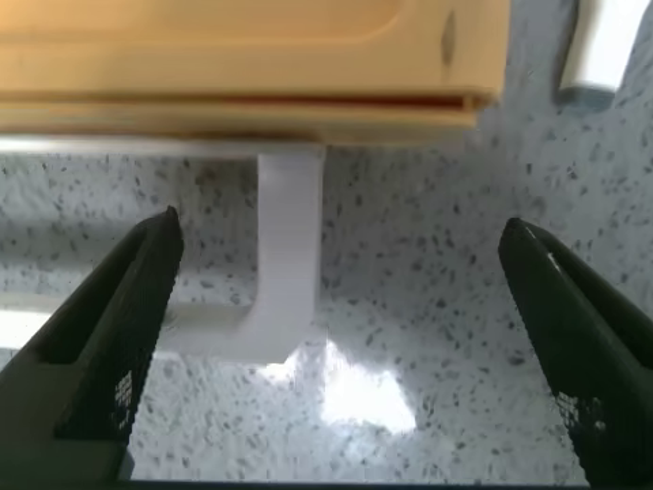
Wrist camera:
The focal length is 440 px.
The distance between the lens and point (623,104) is 13.8 centimetres.
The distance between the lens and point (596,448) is 8.4 centimetres.
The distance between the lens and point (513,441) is 15.6 centimetres.
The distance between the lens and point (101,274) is 9.2 centimetres.
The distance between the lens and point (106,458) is 6.1 centimetres.
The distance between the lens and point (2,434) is 6.2 centimetres.
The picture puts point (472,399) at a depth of 15.5 centimetres.
